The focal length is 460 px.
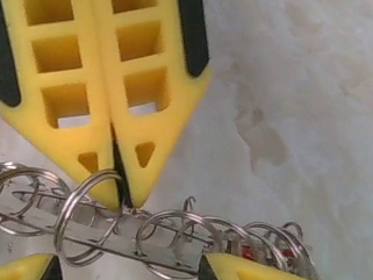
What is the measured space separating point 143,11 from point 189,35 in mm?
12

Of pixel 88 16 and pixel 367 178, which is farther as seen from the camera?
pixel 367 178

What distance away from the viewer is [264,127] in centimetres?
29.5

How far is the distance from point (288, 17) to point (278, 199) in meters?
0.145

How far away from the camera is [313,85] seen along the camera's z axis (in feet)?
1.049

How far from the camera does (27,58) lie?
99 millimetres

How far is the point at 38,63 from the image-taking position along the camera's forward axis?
0.103m

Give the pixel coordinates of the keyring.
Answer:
[158, 237]

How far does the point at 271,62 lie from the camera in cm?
32.1

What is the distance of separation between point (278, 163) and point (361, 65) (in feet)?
0.361

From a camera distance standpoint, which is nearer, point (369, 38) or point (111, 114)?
point (111, 114)

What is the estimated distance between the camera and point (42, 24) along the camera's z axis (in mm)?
98

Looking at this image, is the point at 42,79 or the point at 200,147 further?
the point at 200,147

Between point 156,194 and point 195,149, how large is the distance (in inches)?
1.51

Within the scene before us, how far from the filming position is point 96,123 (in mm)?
105

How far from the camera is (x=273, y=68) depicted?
0.319 m

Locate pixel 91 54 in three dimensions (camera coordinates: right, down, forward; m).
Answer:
(-0.022, -0.020, 0.102)

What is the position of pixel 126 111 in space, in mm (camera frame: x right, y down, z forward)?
(-14, -7, 106)
